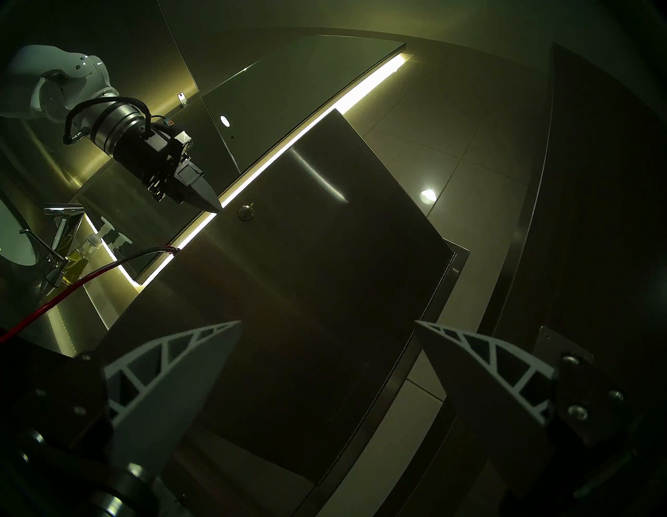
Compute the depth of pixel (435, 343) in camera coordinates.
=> The camera sees pixel (435, 343) at a depth of 9.3 centimeters.
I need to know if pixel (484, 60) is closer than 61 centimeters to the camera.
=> no
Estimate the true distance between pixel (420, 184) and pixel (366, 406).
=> The distance separating pixel (420, 184) and pixel (366, 406) is roughly 54.1 centimeters.
